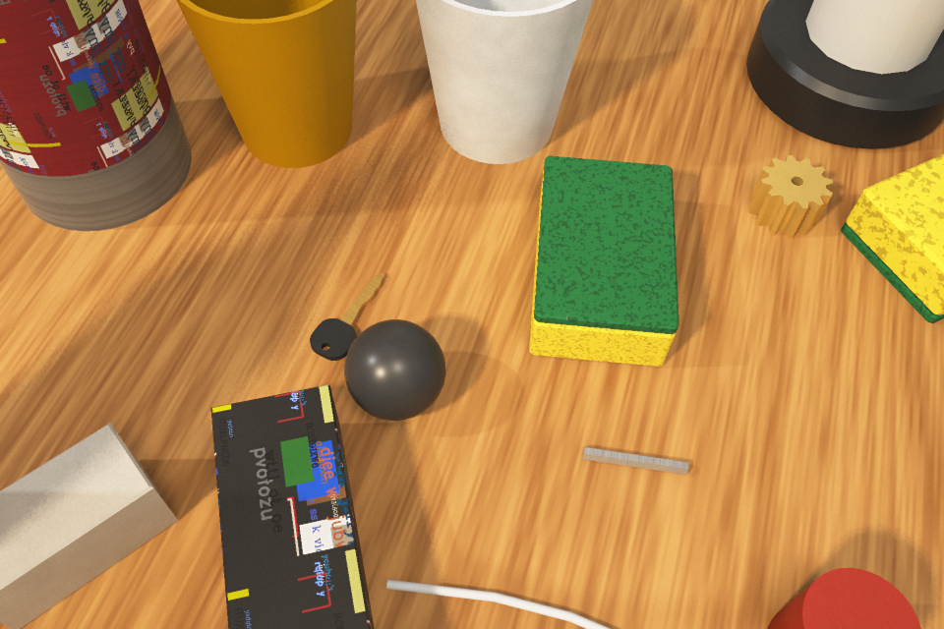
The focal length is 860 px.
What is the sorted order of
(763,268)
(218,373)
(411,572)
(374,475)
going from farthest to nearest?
(763,268), (218,373), (374,475), (411,572)

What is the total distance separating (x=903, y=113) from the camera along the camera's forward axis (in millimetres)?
446

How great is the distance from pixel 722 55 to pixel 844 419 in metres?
0.240

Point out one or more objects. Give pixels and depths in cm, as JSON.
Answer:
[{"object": "key", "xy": [342, 327], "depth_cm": 39.8}, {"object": "ball", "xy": [394, 370], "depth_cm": 34.4}]

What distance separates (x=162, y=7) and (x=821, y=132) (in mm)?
393

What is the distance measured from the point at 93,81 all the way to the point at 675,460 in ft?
0.964

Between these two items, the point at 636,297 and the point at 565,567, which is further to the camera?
the point at 636,297

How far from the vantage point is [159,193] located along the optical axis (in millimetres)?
435

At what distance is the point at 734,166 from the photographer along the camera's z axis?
1.519 feet

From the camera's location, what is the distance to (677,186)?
455 mm

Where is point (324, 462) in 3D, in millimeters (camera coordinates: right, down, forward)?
(-55, 56, 326)

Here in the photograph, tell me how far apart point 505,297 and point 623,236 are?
0.063m

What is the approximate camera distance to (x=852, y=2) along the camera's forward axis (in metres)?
0.433

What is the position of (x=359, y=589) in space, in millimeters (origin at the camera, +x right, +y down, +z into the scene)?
(-39, 95, 300)

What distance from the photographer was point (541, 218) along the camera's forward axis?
0.398 meters

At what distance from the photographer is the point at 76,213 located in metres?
0.420

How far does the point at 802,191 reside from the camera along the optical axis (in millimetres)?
423

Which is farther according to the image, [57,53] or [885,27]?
[885,27]
